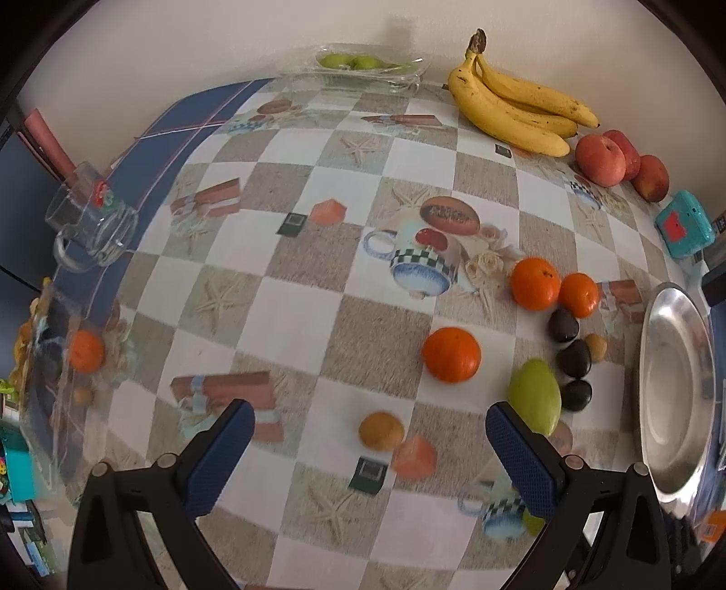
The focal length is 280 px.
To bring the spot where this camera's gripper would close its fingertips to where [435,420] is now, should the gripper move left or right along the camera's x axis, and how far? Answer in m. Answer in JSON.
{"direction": "right", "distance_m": 0.045}

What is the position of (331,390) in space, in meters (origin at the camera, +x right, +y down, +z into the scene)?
(-0.024, 0.047, 0.180)

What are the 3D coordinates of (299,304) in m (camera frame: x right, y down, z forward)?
(-0.050, -0.011, 0.199)

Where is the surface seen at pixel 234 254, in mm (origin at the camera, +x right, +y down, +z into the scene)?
(-113, -55, 214)

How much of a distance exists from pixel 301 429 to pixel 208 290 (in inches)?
5.34

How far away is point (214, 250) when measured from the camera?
21.6 cm

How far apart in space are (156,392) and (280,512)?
0.140 metres

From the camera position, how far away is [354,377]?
0.597ft

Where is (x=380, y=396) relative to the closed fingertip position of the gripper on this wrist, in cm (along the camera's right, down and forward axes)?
(0.8, 1.6, 4.7)

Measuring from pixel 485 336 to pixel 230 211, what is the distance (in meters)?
0.249

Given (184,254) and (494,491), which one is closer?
(494,491)

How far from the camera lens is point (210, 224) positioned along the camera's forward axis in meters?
0.225

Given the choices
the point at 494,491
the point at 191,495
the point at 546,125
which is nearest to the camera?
the point at 191,495

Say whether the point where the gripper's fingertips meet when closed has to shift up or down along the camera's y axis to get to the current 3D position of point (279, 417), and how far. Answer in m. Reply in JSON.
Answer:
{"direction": "down", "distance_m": 0.031}

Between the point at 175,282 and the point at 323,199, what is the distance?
155mm

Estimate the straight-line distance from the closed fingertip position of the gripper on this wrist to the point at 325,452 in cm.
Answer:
6.9

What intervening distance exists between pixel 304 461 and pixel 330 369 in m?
0.066

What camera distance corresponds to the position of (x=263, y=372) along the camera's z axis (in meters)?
0.184

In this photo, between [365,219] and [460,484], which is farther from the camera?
[365,219]

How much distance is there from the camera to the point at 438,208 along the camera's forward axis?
0.727 feet

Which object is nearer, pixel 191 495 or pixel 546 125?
pixel 191 495

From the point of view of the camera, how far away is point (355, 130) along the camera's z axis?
0.838 feet

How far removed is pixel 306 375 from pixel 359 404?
0.133 feet

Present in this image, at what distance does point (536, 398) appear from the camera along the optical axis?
0.143m

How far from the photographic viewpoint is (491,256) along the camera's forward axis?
207 mm

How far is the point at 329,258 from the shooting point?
0.687 feet

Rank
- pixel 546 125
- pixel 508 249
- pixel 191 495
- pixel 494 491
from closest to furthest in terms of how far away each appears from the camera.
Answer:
pixel 191 495
pixel 494 491
pixel 508 249
pixel 546 125
